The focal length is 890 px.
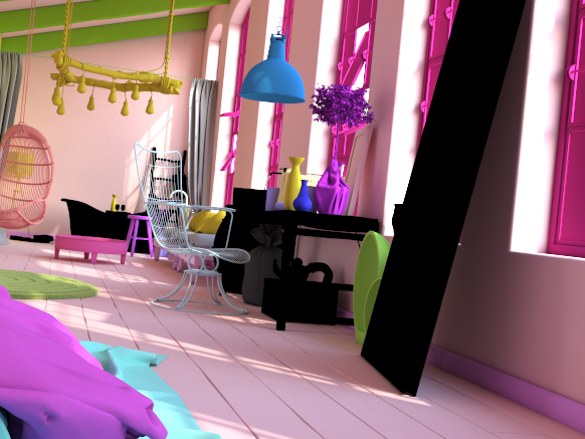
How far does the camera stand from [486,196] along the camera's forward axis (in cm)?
482

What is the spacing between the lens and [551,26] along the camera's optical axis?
456 cm

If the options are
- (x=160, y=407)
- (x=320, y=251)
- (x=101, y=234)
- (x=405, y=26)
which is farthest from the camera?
(x=101, y=234)

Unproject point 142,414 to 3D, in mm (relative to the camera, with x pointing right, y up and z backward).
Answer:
(-422, -548, -2481)

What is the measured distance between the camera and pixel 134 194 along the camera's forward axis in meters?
14.9

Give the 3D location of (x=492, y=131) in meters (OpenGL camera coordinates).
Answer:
(1.05, 0.47, -4.83)

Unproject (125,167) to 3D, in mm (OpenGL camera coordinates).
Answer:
(-2822, 882, -14849)

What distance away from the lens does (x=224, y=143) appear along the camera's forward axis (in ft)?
42.7

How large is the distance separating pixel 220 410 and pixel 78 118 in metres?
11.9

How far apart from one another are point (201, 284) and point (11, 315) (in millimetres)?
6302

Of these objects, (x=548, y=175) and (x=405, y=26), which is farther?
(x=405, y=26)

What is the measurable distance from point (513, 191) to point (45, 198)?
7.49 m

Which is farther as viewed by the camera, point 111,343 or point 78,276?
point 78,276

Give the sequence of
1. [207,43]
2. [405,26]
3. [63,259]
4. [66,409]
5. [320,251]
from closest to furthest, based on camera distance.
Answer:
[66,409] → [405,26] → [320,251] → [63,259] → [207,43]

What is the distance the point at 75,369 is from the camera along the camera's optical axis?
2.58m

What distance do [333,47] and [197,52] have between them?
7.24 meters

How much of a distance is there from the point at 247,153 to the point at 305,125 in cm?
249

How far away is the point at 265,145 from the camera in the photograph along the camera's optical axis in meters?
10.5

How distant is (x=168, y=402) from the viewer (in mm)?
3426

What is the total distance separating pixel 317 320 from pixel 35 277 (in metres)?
2.69

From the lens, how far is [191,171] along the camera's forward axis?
13.3 metres

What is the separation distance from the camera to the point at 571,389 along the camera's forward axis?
12.9 feet

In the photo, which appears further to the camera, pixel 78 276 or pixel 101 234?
pixel 101 234
